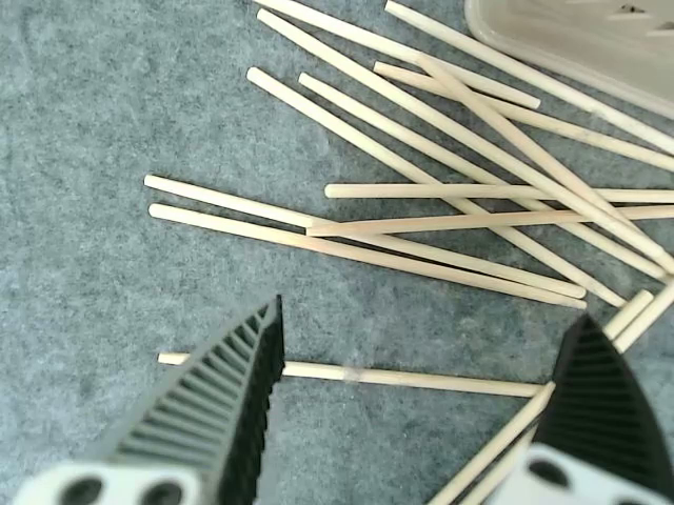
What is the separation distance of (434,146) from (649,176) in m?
0.088

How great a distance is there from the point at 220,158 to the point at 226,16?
51mm

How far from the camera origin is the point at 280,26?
17.6 centimetres

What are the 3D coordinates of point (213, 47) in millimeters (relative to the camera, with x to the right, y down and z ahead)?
(-42, -73, 176)

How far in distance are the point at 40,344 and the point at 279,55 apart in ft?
0.474

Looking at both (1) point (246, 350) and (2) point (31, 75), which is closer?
(1) point (246, 350)

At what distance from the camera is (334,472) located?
0.201 m

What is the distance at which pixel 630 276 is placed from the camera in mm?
196

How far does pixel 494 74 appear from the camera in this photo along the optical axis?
183 millimetres

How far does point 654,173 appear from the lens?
0.190m

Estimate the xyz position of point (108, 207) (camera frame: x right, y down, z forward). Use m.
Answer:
(-0.083, -0.015, 0.182)

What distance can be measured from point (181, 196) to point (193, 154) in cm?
1.7

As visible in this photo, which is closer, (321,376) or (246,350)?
(246,350)

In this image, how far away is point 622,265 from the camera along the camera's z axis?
19.5 centimetres

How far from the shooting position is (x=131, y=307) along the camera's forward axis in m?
0.188

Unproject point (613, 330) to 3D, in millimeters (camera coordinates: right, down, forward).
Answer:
(117, 34, 197)

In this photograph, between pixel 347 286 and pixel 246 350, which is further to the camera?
pixel 347 286

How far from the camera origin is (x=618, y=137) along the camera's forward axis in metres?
0.188

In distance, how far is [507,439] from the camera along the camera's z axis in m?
0.201

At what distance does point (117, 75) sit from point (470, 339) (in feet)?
0.556

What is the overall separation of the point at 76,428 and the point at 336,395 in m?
0.105
